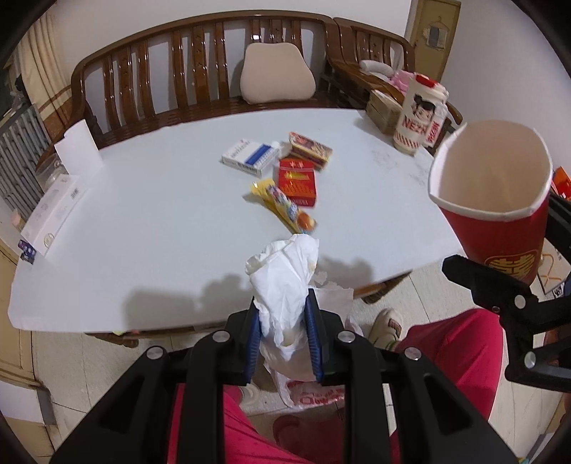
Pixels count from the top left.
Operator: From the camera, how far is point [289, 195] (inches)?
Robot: Close to 11.7 in.
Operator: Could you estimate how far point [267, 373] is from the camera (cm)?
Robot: Maybe 61.4 cm.
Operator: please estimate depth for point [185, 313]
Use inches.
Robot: Its depth is about 8.9 in.
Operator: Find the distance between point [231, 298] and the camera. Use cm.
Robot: It's 24.0 cm away.
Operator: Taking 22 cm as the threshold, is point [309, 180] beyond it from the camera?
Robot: Yes
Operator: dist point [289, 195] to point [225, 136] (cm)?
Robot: Around 24.2 cm, point to point.
